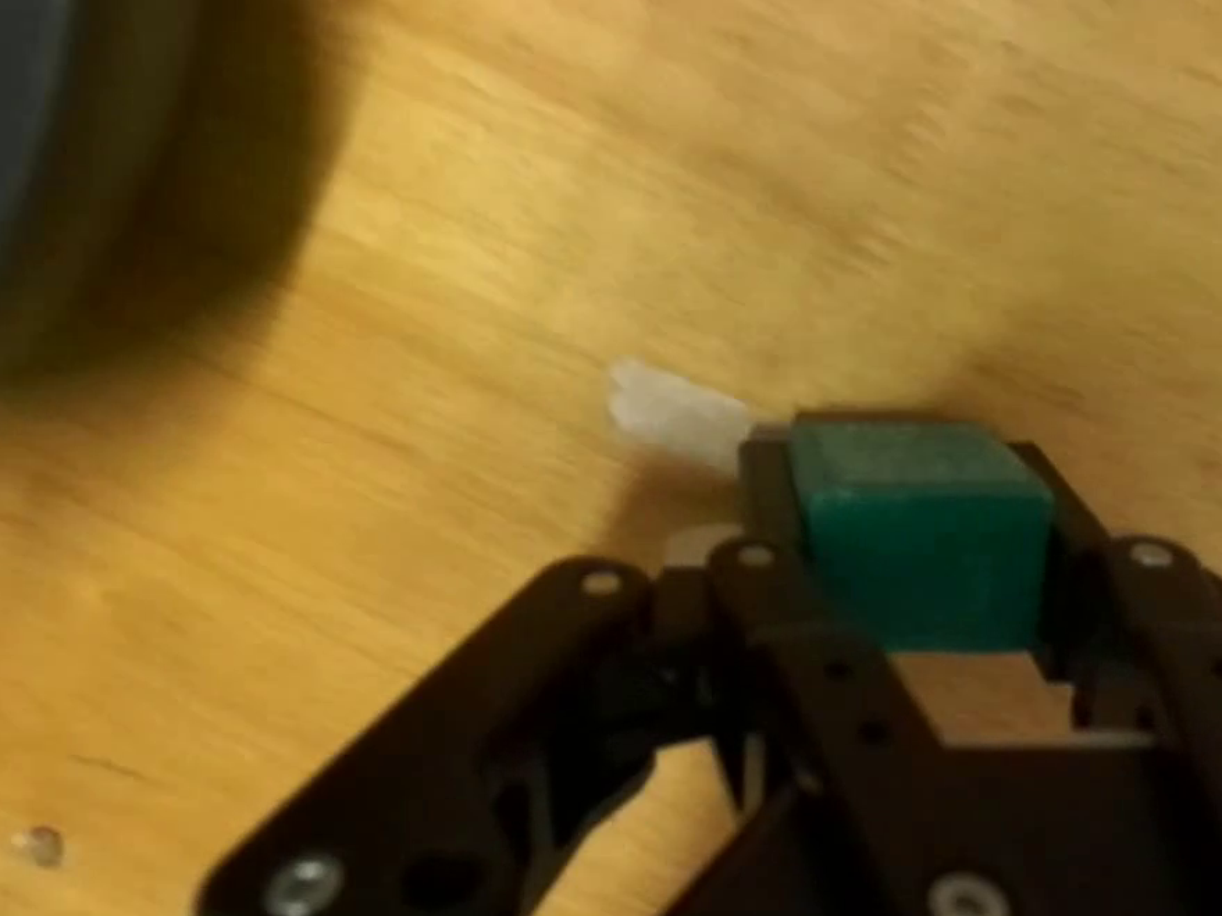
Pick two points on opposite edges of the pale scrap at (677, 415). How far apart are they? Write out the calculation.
Real span: about 1.4 cm
Edge pixels: (665, 455), (689, 379)
Span in pixels = sqrt((689 - 665)^2 + (455 - 379)^2) = 80 px
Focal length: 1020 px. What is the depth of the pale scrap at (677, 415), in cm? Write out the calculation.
Distance = focal length * real span / span in pixels = 1020 * 1.4 / 80 = 17.9 cm
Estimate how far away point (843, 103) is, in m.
0.164
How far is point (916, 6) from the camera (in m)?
0.160
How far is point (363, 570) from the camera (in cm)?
19.3
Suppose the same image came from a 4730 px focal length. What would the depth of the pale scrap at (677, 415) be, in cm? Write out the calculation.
Distance = focal length * real span / span in pixels = 4730 * 1.4 / 80 = 82.8 cm
